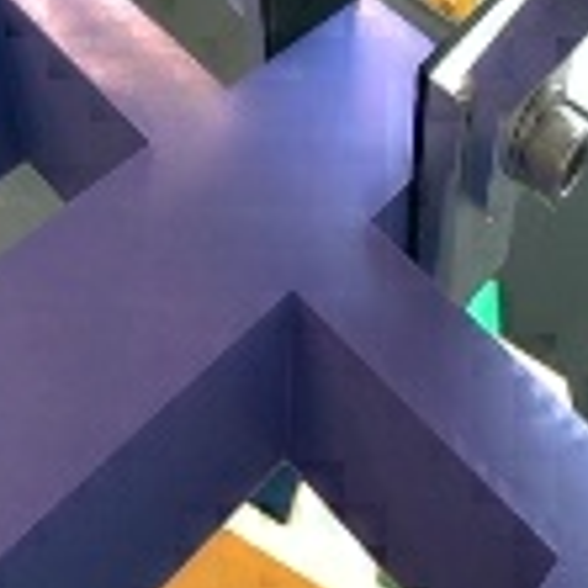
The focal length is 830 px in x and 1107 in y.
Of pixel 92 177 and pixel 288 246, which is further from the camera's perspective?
pixel 92 177

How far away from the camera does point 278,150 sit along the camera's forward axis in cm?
12.5

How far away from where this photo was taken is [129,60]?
13.5 centimetres

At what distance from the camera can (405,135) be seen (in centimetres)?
12.8

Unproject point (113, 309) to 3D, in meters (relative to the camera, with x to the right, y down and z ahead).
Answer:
(-0.023, 0.002, 0.107)

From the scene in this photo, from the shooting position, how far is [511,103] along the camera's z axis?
108 millimetres

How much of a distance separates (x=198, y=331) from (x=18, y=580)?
3.1cm

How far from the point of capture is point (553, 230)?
0.533m

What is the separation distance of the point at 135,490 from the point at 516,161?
0.062 m

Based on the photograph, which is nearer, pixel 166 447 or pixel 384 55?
pixel 166 447

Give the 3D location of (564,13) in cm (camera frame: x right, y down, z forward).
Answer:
(3.5, -2.7, 10.8)

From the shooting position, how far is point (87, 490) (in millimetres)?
96

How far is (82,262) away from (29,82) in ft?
0.157

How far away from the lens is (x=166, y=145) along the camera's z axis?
0.125m

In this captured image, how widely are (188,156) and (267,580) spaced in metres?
0.172

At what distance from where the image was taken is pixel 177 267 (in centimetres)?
11.2

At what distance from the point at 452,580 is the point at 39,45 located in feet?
0.304

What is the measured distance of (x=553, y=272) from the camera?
53.7 cm

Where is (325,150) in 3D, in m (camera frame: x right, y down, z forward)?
(0.005, -0.016, 0.125)

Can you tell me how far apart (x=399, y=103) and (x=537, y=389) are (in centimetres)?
4.5

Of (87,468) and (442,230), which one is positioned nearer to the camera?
(87,468)
